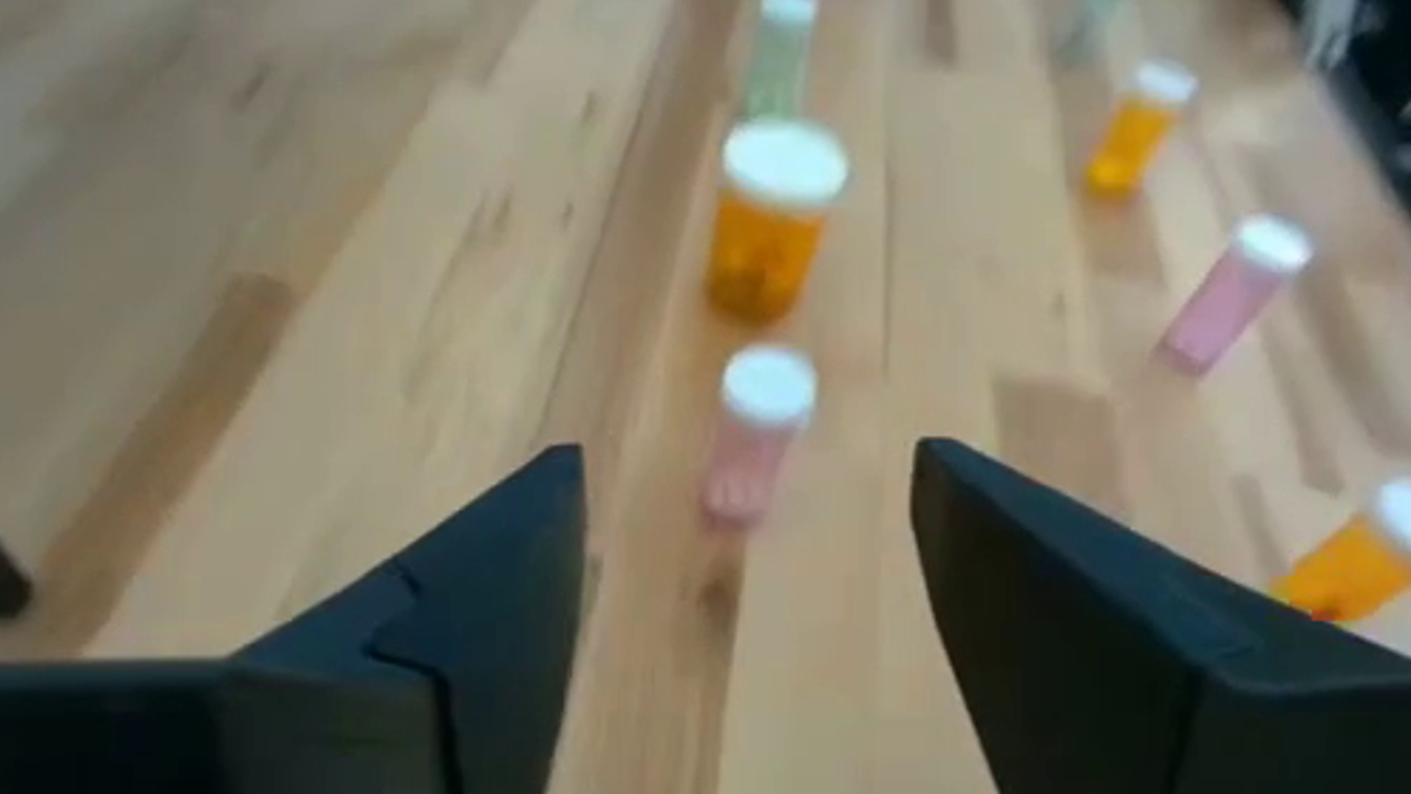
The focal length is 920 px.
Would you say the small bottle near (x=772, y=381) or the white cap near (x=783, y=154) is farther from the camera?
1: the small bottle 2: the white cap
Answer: 2: the white cap
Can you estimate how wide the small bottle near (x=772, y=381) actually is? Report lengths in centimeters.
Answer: 2.1 centimetres.
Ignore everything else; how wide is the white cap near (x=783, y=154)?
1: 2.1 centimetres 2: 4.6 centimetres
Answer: 2: 4.6 centimetres
